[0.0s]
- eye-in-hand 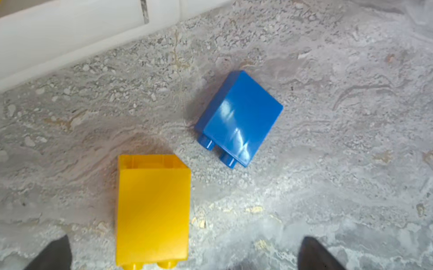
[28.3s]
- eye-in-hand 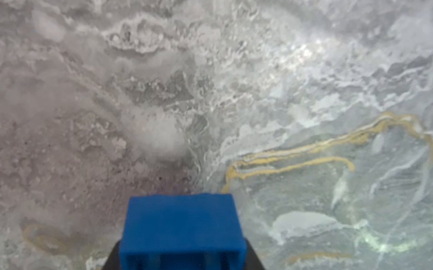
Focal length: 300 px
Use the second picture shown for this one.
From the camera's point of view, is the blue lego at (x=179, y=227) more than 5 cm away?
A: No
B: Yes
B
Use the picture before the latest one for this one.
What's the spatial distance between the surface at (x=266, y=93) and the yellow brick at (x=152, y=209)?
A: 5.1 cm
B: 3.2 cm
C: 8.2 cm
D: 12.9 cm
C
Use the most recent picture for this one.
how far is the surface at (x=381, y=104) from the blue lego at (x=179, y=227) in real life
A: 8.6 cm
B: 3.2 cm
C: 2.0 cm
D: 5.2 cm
A
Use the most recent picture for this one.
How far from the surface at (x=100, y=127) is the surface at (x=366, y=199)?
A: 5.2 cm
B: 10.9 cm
B
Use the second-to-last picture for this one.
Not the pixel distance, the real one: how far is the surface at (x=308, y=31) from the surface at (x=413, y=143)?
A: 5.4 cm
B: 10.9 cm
B
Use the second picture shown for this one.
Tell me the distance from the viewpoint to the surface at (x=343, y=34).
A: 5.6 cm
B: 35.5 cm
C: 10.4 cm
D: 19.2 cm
C
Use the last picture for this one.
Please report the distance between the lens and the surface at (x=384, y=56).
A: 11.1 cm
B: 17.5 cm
A
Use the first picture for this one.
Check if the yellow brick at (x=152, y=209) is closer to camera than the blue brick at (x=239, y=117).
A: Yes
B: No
A
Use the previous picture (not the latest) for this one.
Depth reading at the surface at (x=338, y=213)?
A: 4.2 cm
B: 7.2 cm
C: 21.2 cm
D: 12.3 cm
C
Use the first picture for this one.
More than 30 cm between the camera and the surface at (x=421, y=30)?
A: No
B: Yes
A
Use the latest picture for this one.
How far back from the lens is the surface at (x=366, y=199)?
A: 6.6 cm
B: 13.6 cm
B
